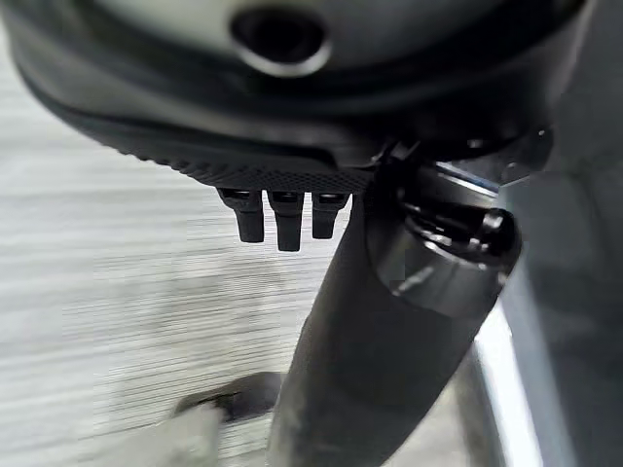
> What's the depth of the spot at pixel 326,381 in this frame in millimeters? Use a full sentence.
The camera is separated from the spot at pixel 326,381 by 83 mm.
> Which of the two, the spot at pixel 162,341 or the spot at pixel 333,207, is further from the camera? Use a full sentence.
Out of the spot at pixel 162,341 and the spot at pixel 333,207, the one further from the camera is the spot at pixel 162,341.
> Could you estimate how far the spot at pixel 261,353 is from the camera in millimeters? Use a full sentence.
The range from the camera to the spot at pixel 261,353 is 544 mm.
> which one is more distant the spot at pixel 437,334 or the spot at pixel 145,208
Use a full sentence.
In terms of distance to the camera, between the spot at pixel 437,334 and the spot at pixel 145,208 the larger belongs to the spot at pixel 145,208.
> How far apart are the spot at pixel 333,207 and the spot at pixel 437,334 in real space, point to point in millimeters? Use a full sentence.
The distance of the spot at pixel 333,207 from the spot at pixel 437,334 is about 91 mm.
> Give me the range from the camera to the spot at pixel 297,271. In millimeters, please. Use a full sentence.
As far as I can tell, the spot at pixel 297,271 is 588 mm from the camera.
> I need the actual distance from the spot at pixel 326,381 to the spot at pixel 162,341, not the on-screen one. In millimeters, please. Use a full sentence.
The 3D distance between the spot at pixel 326,381 and the spot at pixel 162,341 comes to 527 mm.
